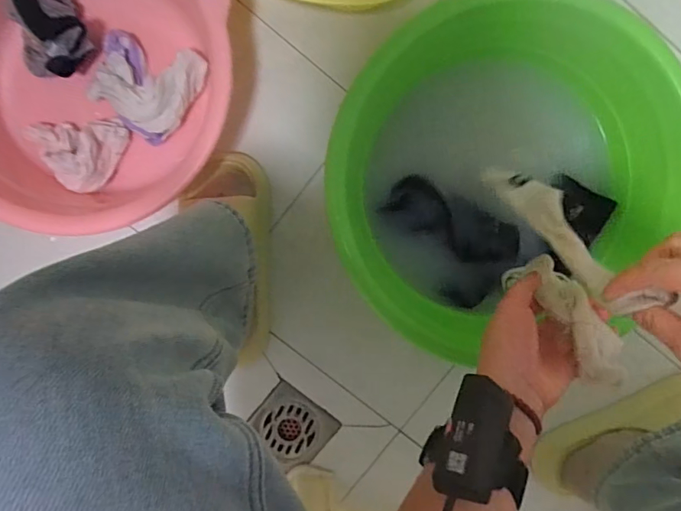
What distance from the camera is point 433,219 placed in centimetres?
58.1

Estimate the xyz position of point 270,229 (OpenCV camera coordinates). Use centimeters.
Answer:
(-8.8, -3.3, 62.3)

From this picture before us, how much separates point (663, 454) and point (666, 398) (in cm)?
11.4

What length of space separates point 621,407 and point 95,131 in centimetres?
73.7

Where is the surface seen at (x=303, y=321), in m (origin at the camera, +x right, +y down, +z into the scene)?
(-0.049, 0.087, 0.647)

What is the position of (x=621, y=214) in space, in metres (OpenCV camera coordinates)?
(0.326, -0.047, 0.568)

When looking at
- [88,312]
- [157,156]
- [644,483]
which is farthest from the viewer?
[157,156]

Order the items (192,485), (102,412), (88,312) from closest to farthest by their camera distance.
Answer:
(102,412) < (192,485) < (88,312)

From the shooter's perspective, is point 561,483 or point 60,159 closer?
point 60,159

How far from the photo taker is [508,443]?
30.5 cm

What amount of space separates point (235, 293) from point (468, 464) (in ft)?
0.890

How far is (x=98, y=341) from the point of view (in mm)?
197

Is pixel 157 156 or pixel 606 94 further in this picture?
pixel 157 156

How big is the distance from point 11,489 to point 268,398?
0.518 metres

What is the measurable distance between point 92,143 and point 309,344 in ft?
1.171

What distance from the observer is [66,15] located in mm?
568

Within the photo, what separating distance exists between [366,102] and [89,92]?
1.118 feet

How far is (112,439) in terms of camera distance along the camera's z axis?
174mm

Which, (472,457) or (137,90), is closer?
(472,457)

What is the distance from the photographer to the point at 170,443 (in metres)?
0.191

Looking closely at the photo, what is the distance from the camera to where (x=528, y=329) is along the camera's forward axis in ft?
1.262

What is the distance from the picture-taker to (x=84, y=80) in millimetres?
599

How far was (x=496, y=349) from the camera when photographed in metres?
0.381
